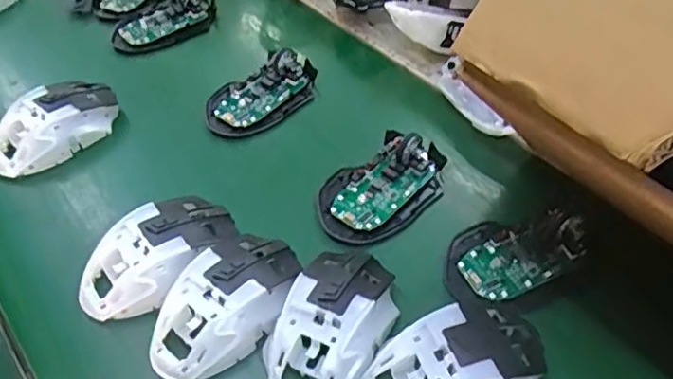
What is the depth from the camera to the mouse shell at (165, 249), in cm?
43.2
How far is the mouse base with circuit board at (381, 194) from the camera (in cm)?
47.4
